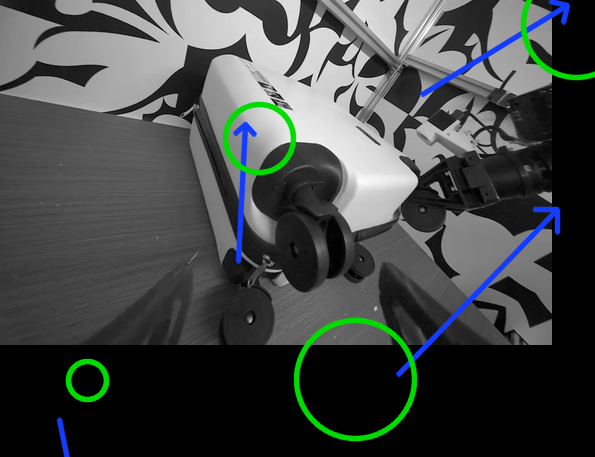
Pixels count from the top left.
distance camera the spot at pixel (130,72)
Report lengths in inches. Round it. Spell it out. sixteen inches
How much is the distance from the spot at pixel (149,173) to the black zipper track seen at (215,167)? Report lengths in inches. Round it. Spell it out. six inches
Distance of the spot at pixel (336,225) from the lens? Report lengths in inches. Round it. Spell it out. six inches
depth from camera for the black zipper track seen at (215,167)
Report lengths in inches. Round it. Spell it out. eleven inches
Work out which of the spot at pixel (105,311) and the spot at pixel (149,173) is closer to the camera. the spot at pixel (105,311)
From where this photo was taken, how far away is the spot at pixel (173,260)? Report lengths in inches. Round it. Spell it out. ten inches
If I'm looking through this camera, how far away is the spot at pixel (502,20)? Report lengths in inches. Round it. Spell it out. twenty-two inches
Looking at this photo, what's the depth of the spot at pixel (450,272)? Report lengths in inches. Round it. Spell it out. twenty-four inches
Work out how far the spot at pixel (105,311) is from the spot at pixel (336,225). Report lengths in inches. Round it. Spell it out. ten inches
